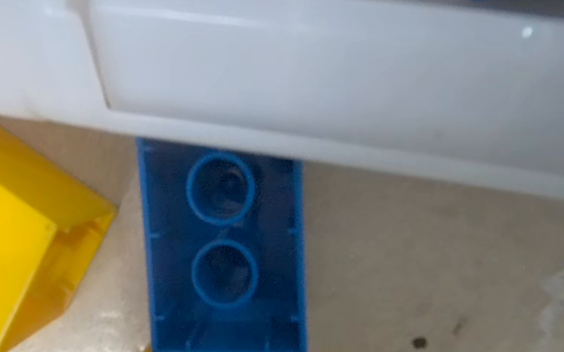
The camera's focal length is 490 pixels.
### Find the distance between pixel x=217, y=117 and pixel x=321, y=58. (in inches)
The actual distance between pixel x=217, y=117 and pixel x=321, y=58 is close to 0.7 in.

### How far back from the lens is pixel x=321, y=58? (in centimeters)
In camera coordinates, pixel x=321, y=58 has a depth of 7.5 cm.

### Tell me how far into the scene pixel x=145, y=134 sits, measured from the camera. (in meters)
From where the picture was taken, pixel x=145, y=134 is about 0.084 m away.

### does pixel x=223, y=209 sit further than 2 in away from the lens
Yes

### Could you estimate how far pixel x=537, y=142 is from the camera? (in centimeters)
The z-distance from the camera to pixel x=537, y=142 is 7.7 cm.

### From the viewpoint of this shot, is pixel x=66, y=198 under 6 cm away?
No

